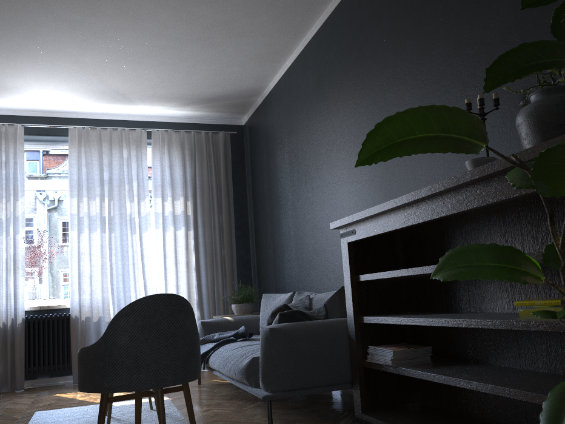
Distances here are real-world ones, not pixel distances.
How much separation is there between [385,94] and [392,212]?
117 cm

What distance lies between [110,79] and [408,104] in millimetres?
3322

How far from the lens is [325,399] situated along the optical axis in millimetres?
3850

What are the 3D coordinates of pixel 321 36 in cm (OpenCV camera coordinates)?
(32, -144, 447)

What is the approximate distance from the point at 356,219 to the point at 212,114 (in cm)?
406

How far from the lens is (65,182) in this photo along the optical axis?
623 centimetres

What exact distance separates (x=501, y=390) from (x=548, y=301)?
37 centimetres

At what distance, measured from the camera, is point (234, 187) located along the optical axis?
6670mm

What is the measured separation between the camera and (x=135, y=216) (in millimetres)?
6063

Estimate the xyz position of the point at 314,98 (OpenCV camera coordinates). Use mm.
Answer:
(273, -971, 4638)

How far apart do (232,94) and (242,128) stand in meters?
0.90

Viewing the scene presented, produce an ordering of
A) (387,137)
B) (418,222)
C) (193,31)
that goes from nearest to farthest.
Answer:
(387,137)
(418,222)
(193,31)

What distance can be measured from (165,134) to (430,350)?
4492 mm

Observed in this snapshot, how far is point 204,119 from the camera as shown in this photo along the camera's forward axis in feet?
21.9

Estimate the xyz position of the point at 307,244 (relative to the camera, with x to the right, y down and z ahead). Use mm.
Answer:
(221, 290, 4834)

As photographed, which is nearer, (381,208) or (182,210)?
(381,208)

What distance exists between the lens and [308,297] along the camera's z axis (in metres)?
3.85

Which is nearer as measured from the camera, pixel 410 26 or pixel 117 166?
pixel 410 26

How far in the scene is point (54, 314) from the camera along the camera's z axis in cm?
578

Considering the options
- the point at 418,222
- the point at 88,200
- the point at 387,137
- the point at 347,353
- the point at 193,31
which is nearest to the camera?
the point at 387,137

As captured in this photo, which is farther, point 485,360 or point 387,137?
point 485,360

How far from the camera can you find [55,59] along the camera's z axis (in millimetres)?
4881

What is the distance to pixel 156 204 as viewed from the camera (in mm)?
6146
